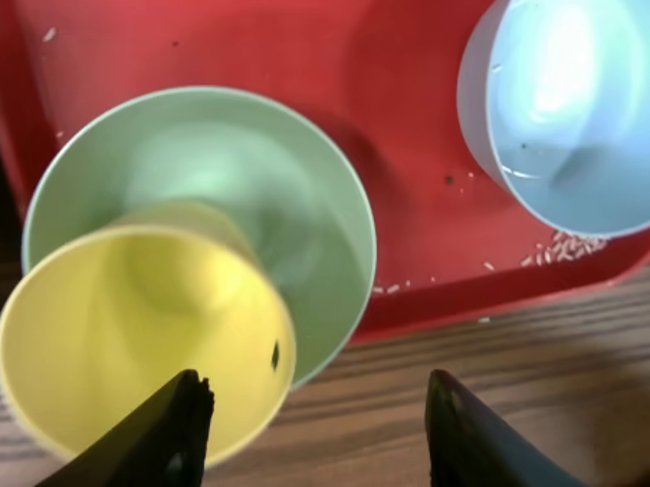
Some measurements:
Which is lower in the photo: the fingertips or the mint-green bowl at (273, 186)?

The fingertips are lower in the photo.

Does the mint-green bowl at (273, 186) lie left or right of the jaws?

Left, no doubt.

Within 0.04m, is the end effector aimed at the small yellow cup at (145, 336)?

no

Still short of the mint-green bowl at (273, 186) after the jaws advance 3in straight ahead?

yes

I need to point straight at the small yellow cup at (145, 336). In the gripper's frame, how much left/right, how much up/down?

Move the gripper 0.066m to the left and 0.044m down.

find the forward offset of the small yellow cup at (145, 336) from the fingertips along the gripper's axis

Close to 0.072m.

